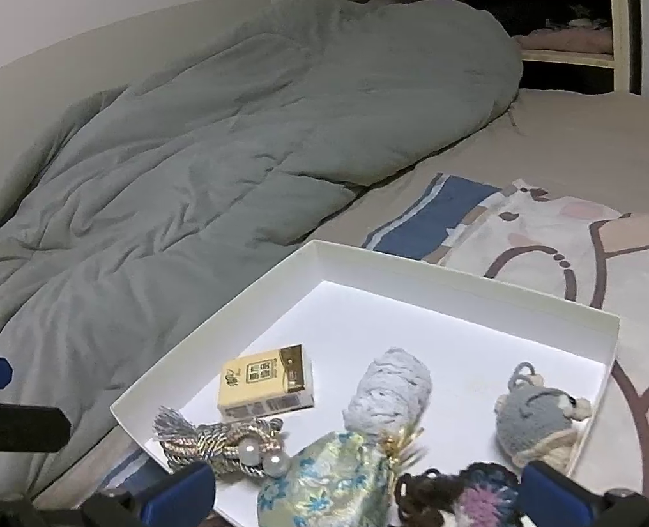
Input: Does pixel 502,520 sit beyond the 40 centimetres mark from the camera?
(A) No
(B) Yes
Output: (A) No
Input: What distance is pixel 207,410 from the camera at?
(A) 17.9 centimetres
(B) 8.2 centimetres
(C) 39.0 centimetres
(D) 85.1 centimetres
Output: (C) 39.0 centimetres
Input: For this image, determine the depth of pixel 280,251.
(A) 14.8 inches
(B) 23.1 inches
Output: (B) 23.1 inches
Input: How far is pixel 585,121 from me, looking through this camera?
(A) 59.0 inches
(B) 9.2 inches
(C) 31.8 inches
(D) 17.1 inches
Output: (C) 31.8 inches
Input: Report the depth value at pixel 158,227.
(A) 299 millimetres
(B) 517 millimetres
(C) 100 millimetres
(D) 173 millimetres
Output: (B) 517 millimetres
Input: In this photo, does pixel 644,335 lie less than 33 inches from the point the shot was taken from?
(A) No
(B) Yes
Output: (B) Yes
